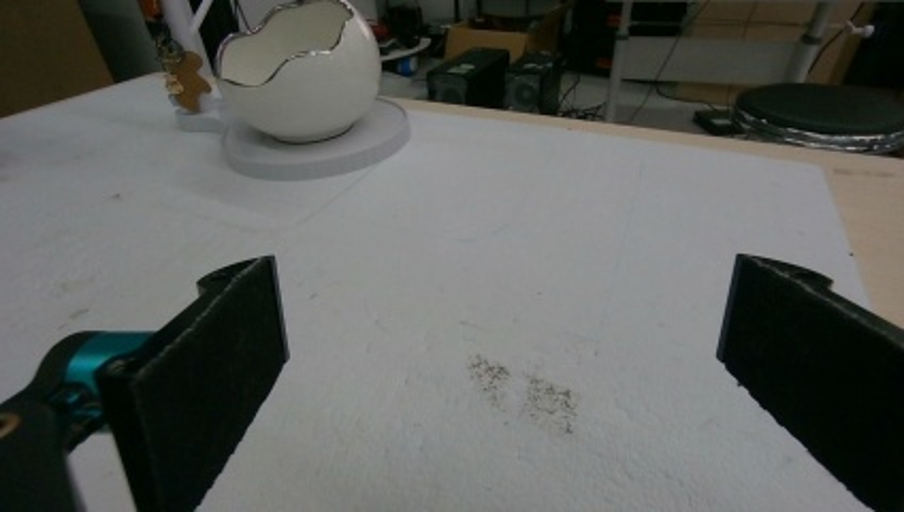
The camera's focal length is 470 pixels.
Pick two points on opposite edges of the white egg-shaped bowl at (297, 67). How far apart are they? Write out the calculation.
Physical span: about 13.4 cm
Opposite edges: (218, 71), (380, 71)
Span in pixels = 380 - 218 = 162 px
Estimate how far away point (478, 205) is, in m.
0.326
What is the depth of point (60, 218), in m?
0.334
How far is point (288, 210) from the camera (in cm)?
33.0
